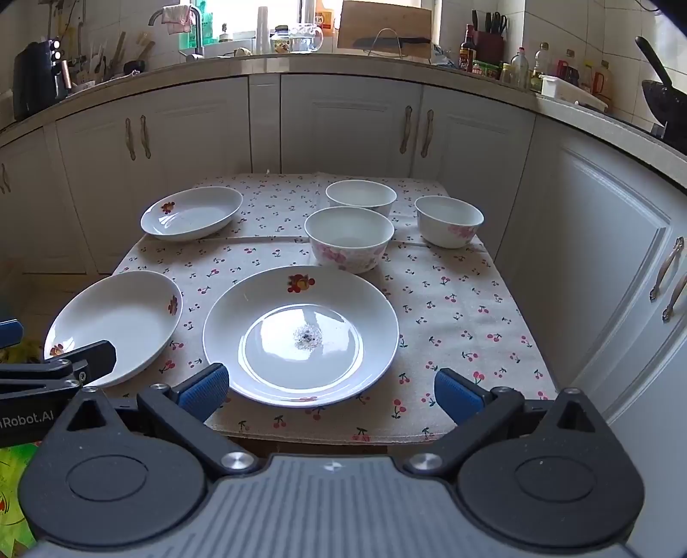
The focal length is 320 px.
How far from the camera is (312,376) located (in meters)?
0.28

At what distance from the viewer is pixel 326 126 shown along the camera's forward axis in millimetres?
807

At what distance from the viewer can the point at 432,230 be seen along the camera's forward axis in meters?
0.45

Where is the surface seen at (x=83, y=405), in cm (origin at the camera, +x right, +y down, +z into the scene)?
(-6.8, 3.0, 6.4)

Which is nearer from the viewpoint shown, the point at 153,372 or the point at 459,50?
the point at 153,372

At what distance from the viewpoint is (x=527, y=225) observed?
867mm

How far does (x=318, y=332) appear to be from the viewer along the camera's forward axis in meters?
0.32

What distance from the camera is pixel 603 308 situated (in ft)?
1.77

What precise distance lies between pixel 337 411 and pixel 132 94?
3.255 feet

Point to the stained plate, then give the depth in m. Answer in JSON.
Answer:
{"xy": [300, 335], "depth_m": 0.320}

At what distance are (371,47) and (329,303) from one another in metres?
1.12

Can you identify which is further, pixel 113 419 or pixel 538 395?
pixel 538 395

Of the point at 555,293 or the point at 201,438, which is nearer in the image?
the point at 201,438

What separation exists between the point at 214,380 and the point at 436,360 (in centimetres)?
24.3

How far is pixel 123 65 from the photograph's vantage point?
93.2 cm

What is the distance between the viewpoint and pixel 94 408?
0.07 metres

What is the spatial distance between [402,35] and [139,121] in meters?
0.99

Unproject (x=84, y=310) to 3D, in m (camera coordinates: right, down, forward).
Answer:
(-0.314, 0.020, 0.315)
